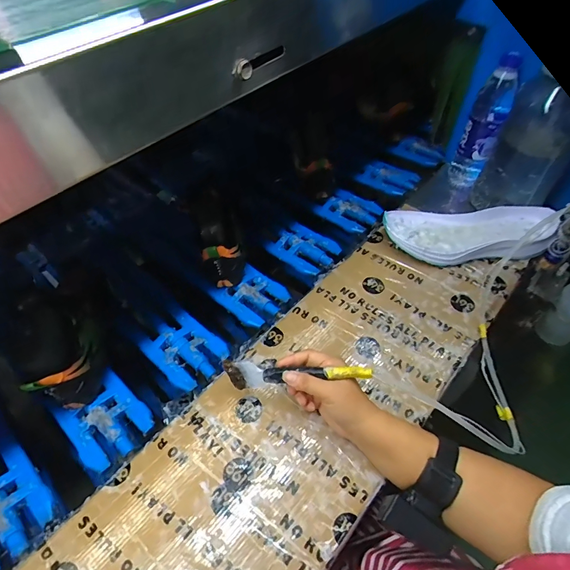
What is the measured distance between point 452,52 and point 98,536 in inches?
35.89

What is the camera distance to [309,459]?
1.446 feet

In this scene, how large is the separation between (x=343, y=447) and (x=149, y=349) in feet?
1.065

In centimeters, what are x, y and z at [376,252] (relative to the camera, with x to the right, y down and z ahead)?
(15.6, -5.6, 64.1)

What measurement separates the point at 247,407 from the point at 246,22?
412 millimetres

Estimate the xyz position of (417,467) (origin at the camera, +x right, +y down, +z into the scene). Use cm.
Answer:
(13.9, 19.1, 39.5)

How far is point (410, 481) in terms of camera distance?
40.0 centimetres

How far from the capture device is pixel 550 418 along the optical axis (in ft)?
3.140

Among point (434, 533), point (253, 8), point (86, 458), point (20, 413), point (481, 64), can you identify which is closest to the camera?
point (253, 8)

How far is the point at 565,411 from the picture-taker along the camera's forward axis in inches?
36.86

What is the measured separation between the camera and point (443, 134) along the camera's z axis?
2.610 ft

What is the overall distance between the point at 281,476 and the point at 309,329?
0.646 ft

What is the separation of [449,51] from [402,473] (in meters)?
0.725

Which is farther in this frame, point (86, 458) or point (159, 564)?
point (86, 458)

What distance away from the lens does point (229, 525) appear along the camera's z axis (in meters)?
0.401

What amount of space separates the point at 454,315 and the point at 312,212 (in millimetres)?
365

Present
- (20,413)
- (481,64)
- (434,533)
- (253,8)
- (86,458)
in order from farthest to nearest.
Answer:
(20,413), (481,64), (86,458), (434,533), (253,8)

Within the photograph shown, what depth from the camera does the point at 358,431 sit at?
1.367 ft

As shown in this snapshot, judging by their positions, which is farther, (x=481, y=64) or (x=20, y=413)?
(x=20, y=413)

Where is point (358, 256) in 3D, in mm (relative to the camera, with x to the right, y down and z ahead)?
(125, -49, 639)

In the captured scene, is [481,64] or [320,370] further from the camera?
[481,64]

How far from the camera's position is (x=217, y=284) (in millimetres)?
625

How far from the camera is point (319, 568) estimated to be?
379mm
